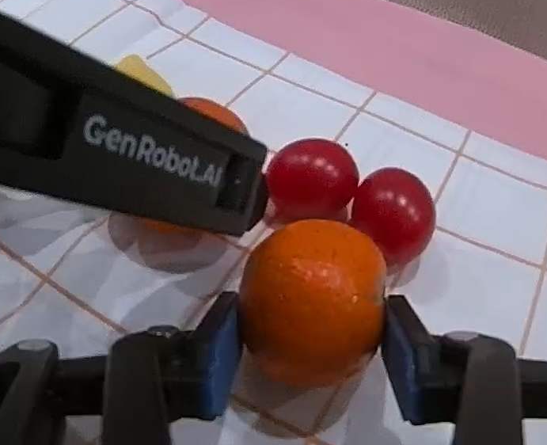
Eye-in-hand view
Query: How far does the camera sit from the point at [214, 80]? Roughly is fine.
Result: Roughly 0.27 metres.
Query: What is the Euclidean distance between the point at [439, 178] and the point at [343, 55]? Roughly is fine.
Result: Roughly 0.09 metres.
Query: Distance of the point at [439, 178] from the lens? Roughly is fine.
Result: Roughly 0.24 metres.
